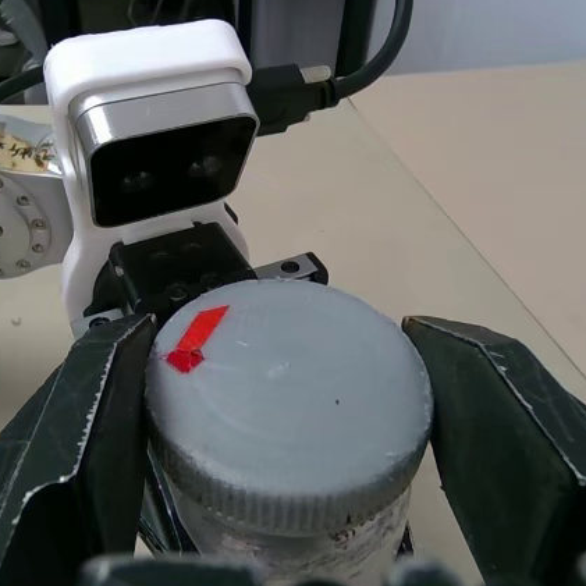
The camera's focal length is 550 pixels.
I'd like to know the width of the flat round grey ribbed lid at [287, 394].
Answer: Approximately 4 cm.
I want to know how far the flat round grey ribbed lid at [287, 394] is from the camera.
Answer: Roughly 8 cm.
